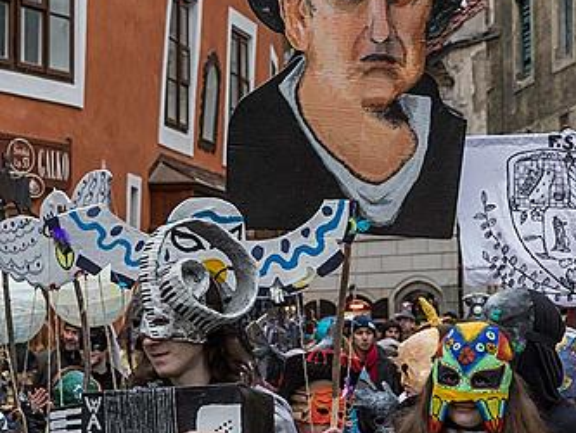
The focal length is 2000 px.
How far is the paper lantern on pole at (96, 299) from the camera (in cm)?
978.1
